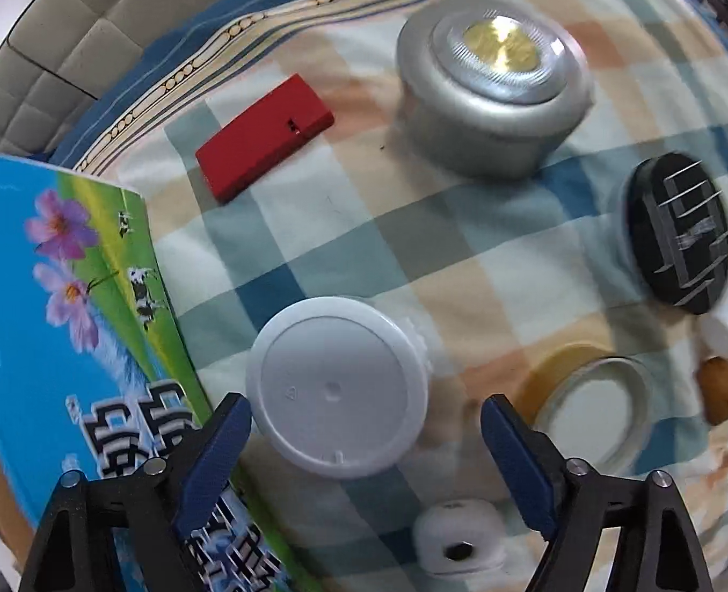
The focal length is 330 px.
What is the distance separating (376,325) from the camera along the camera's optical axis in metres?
0.135

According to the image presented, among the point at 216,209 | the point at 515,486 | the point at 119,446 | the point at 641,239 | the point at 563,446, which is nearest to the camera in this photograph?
the point at 515,486

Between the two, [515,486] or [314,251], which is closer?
[515,486]

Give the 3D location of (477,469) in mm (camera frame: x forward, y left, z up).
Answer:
(172, -69, -104)

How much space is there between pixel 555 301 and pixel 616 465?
12.3 centimetres

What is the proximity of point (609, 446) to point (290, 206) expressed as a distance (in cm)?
25.3

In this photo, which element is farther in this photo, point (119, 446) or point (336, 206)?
point (336, 206)

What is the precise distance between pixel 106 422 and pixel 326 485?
0.458 feet

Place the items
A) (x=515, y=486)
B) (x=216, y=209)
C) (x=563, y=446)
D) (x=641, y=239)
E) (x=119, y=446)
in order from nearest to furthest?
(x=515, y=486)
(x=119, y=446)
(x=641, y=239)
(x=563, y=446)
(x=216, y=209)

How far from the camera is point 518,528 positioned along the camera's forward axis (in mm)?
166

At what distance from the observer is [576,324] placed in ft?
0.520

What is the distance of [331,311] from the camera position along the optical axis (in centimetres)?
13.8

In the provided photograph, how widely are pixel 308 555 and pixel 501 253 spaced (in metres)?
0.250

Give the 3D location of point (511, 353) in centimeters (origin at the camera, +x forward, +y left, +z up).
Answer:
(16.6, -8.1, -3.1)

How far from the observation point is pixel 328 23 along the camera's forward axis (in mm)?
176

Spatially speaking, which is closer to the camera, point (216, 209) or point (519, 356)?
point (519, 356)

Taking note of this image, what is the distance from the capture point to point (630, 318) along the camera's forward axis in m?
0.151

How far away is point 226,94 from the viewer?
0.631ft

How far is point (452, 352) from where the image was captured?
0.173 meters

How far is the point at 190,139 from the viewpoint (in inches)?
7.85

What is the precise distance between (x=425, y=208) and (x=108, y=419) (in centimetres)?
19.2

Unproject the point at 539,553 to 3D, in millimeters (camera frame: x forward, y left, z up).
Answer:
(163, -131, -189)

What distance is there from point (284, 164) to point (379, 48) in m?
0.102
